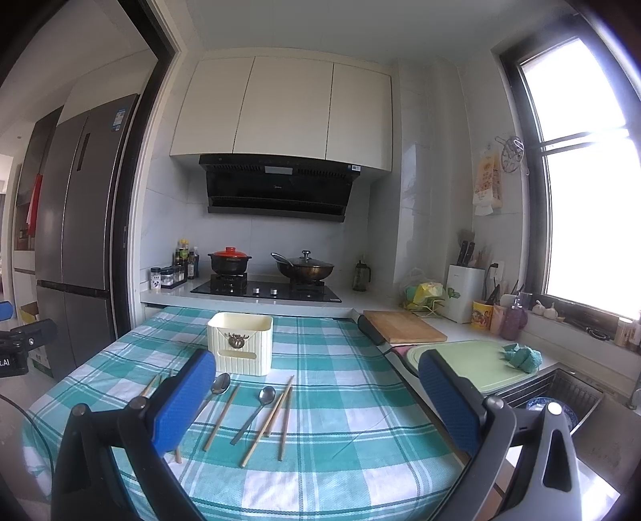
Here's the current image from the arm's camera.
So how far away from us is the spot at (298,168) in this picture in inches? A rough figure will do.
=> 49 inches
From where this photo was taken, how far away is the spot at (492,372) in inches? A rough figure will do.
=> 18 inches
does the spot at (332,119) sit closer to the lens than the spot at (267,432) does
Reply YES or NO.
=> NO
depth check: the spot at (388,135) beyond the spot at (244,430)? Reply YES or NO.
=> YES
